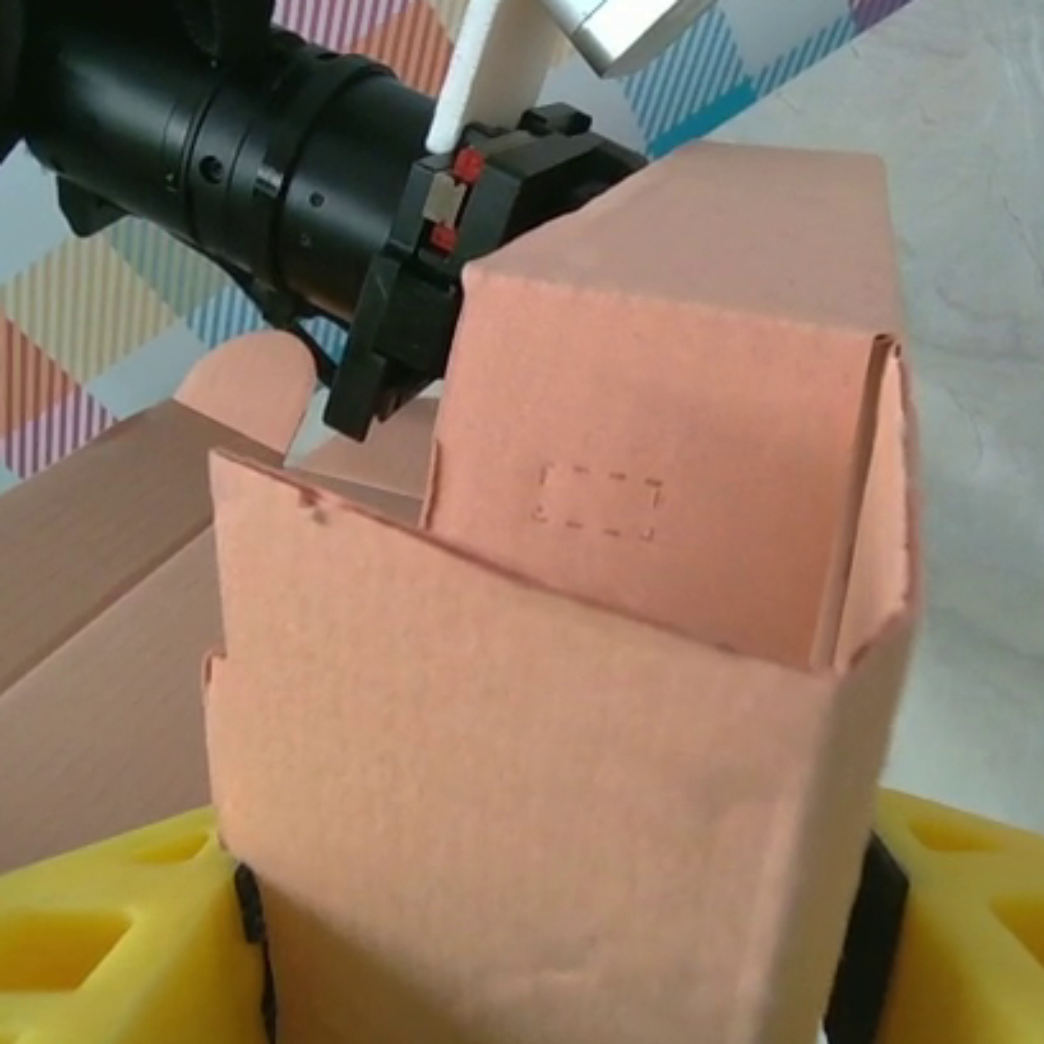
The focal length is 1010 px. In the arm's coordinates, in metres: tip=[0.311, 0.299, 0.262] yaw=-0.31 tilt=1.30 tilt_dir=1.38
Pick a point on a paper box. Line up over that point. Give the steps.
Paper box: pixel (547, 741)
Spot straight below the gripper: (555, 843)
Gap right in the image ≈ 0.014 m
Gap up in the image ≈ -0.010 m, ignoring height (the point only appears above the landing spot because of the viewpoint)
Image right, in the arm's axes = (cos(yaw), sin(yaw)) = (cos(-0.31), sin(-0.31)) = (0.952, -0.305)
Image up, in the arm's axes = (-sin(yaw), cos(yaw)) = (0.305, 0.952)
Move = gap right * image right + gap up * image up = 0.014 * (0.952, -0.305) + (-0.010) * (0.305, 0.952) = (0.010, -0.014) m
Goal = tip + move = (0.311, 0.299) + (0.010, -0.014) = (0.321, 0.285) m
Distance to move = sqrt(0.010^2 + (-0.014)^2) = 0.017 m
Lined up already (within 0.02 m)? 0.017 < 0.02, so yes
